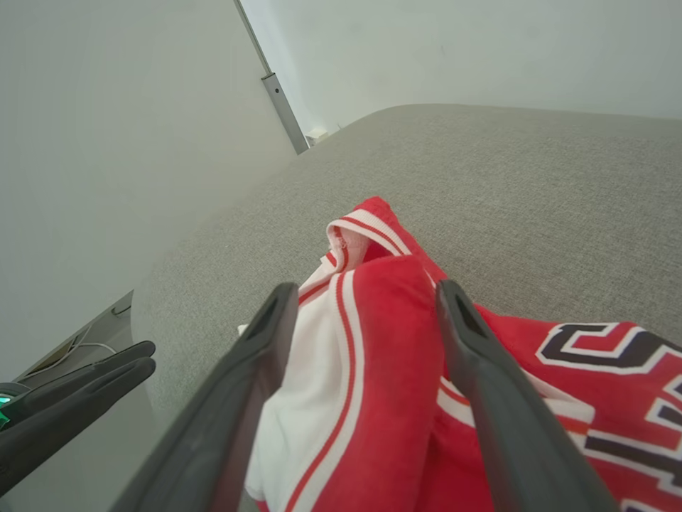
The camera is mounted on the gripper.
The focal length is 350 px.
Query: Along the viewing direction, how far away is the surface at (604, 44)? Reply in plain English.
Result: Looking through the camera, the surface at (604, 44) is about 403 mm away.
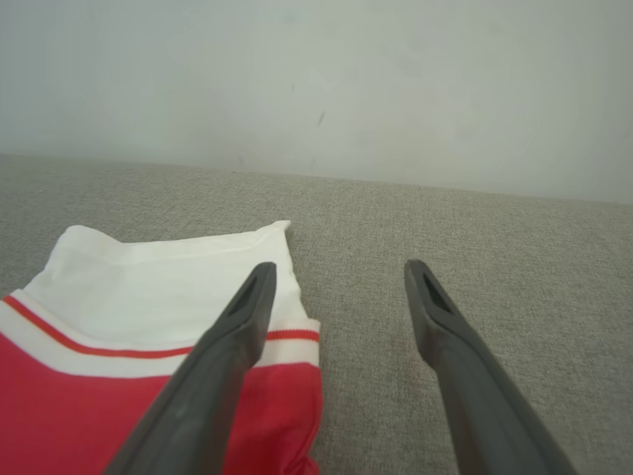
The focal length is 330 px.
Query: Along the viewing direction, how far away is the surface at (212, 126)? Reply in plain English.
Result: Looking through the camera, the surface at (212, 126) is about 421 mm away.
